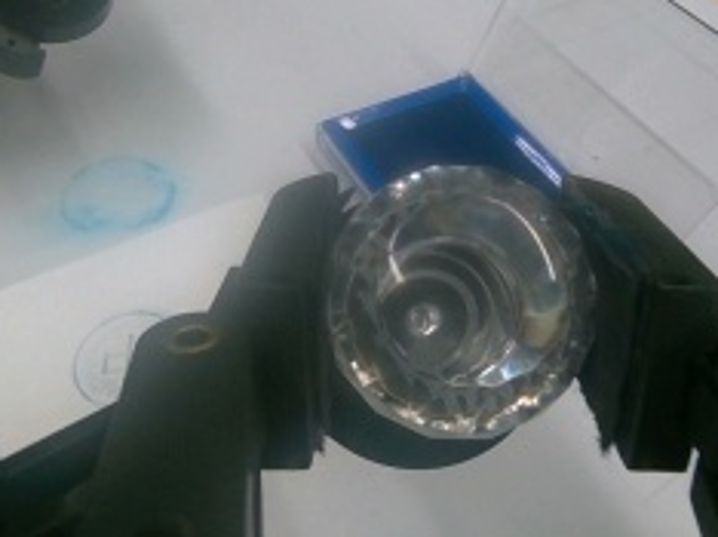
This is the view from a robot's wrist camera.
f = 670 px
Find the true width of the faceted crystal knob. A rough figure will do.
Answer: Looks like 3 cm.
